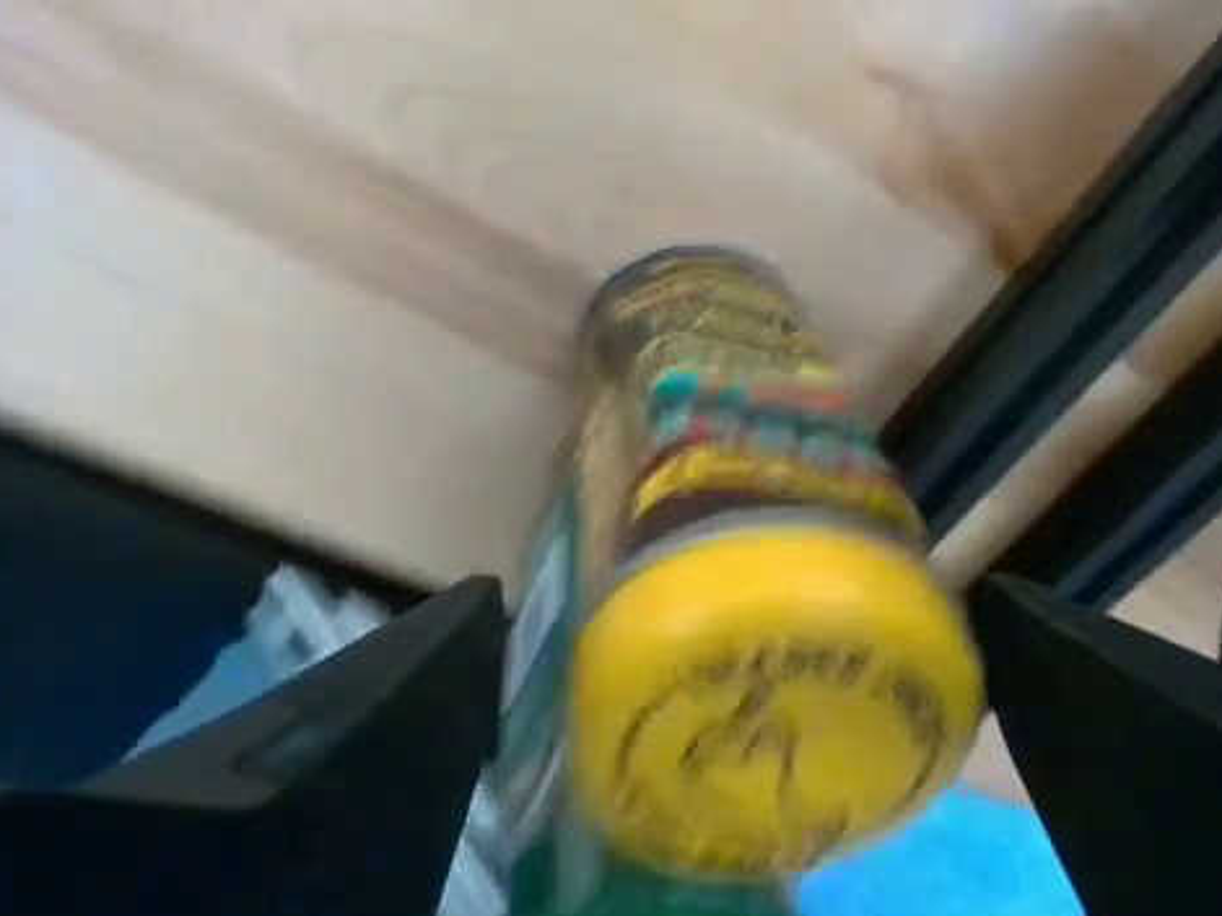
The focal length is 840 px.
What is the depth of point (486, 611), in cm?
8.9
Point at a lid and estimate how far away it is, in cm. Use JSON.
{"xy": [777, 704], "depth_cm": 8.3}
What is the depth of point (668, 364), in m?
0.13
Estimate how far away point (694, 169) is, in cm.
16.6
